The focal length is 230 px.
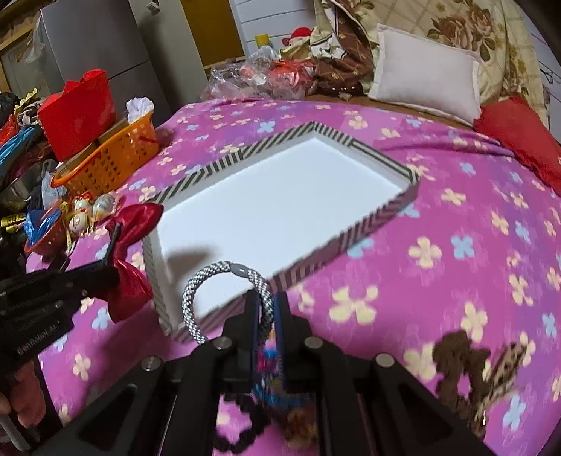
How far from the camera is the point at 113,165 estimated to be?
43.6 centimetres

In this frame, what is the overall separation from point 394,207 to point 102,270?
29.3cm

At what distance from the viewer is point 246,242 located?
266 millimetres

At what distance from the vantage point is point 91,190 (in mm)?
391

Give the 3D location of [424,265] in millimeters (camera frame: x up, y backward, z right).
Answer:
(-37, -207, 154)

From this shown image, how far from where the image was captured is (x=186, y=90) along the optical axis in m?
1.355

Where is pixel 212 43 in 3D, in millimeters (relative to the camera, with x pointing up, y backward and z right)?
(1079, -976, -365)

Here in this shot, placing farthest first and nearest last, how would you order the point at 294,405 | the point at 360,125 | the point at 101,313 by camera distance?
the point at 360,125 → the point at 101,313 → the point at 294,405

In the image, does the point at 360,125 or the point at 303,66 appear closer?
the point at 360,125

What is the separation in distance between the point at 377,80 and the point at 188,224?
770 millimetres

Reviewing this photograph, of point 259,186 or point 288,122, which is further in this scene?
point 288,122

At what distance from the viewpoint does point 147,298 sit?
0.154 metres

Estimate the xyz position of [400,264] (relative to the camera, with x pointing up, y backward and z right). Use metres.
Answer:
(-0.037, -0.214, 0.125)

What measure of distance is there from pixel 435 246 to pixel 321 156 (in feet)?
0.739

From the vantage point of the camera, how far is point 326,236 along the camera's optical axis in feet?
0.831

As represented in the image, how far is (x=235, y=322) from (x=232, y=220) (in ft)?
0.708

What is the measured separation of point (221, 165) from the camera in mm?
346

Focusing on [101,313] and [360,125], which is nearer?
[101,313]

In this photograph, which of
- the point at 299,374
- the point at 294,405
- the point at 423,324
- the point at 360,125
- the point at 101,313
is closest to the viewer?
the point at 299,374

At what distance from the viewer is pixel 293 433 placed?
0.122m

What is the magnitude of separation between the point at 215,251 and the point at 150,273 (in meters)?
0.081

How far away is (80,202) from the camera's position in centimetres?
36.2

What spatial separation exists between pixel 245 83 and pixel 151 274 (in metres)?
0.856
